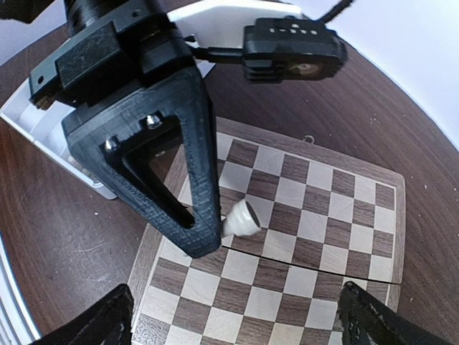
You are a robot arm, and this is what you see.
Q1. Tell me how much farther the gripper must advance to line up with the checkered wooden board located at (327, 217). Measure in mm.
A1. 141 mm

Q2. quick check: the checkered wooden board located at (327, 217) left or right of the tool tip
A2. right

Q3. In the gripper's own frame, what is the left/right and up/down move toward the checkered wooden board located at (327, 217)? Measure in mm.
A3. 98 mm to the right, 57 mm down

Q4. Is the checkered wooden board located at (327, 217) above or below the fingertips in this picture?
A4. above

